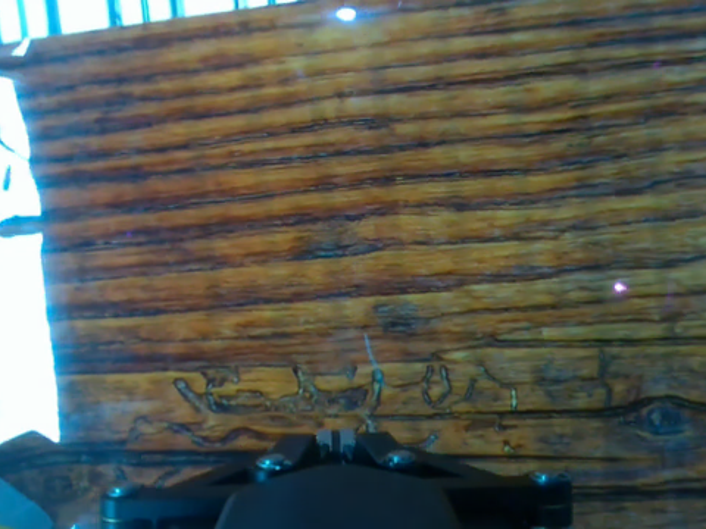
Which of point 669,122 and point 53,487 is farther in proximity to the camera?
point 53,487

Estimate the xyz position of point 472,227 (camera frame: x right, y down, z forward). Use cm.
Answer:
(7.4, -2.3, 41.2)

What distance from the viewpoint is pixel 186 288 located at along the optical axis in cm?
42.6

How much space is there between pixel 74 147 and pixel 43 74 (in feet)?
0.163

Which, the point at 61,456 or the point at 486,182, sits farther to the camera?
the point at 61,456

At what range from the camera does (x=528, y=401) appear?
1.373 ft

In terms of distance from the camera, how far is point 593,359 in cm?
41.5

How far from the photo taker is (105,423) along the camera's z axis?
0.434m

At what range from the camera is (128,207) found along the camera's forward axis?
423 mm

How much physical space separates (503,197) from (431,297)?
76 millimetres

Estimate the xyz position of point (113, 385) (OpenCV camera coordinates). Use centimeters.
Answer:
(-15.5, 7.9, 43.2)

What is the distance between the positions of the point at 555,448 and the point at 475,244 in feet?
0.451

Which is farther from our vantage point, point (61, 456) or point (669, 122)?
point (61, 456)

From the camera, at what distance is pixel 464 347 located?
41.8cm

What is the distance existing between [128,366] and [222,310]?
7.2 centimetres

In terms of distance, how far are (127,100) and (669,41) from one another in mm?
333

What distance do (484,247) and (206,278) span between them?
177 mm

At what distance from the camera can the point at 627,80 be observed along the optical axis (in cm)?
40.1

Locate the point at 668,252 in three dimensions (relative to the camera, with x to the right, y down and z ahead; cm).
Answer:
(19.2, -0.8, 40.8)

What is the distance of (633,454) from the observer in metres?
0.417

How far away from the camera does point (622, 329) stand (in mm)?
412
